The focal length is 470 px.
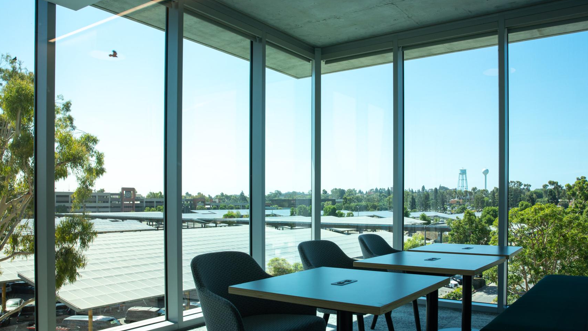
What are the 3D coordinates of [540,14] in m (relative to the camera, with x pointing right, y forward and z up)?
(2.81, 5.31, 1.72)

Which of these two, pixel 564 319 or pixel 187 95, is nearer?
pixel 564 319

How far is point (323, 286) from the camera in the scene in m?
2.65

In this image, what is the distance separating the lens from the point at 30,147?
3.82 meters

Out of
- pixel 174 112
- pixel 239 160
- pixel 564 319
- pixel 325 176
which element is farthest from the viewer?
pixel 325 176

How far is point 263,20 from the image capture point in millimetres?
5825

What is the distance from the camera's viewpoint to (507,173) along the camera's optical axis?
5558mm

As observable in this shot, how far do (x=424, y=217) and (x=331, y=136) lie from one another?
171cm

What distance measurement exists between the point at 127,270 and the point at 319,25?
3660mm

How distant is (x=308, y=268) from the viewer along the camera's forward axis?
4.04 m

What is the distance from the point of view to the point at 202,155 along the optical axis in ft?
17.0

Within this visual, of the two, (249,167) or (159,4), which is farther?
(249,167)

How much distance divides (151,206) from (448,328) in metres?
3.14

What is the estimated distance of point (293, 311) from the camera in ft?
10.9

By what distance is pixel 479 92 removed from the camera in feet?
19.0

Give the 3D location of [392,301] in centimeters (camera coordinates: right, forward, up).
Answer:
(45, 219, -63)

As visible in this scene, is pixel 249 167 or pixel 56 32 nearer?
pixel 56 32

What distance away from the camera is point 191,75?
5076 millimetres

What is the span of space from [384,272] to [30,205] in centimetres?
276

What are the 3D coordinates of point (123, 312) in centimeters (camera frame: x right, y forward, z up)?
(-154, 435, -132)

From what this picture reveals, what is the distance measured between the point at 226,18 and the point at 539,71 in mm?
3654

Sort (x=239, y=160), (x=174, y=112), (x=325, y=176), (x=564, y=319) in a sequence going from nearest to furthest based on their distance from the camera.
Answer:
(x=564, y=319)
(x=174, y=112)
(x=239, y=160)
(x=325, y=176)

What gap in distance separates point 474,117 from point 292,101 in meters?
2.38
